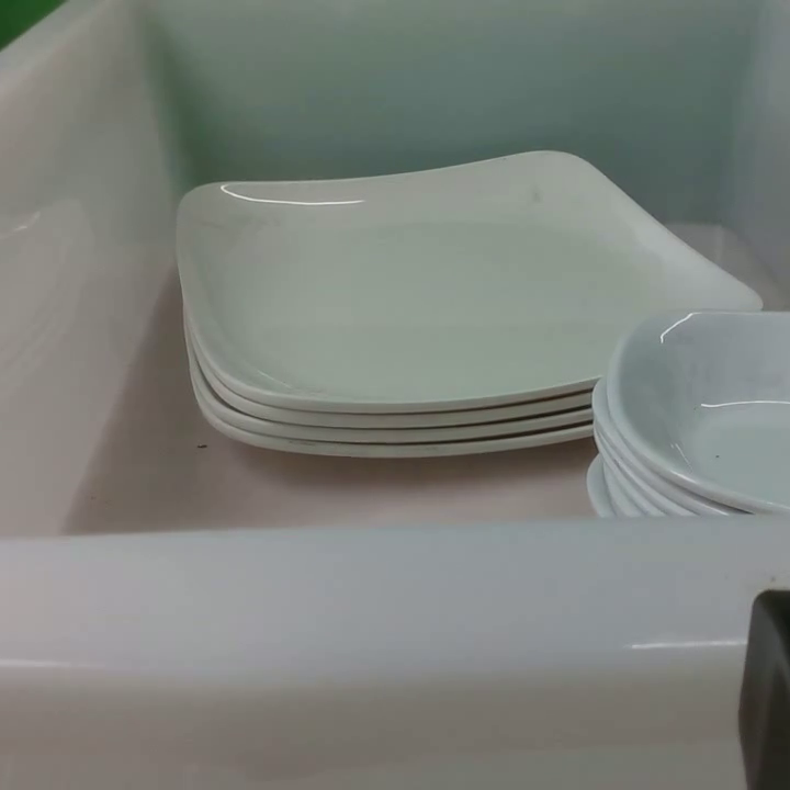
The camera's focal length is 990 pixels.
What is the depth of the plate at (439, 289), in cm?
44.3
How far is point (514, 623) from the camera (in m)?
0.125
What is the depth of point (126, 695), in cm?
12.3
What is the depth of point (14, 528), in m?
0.343
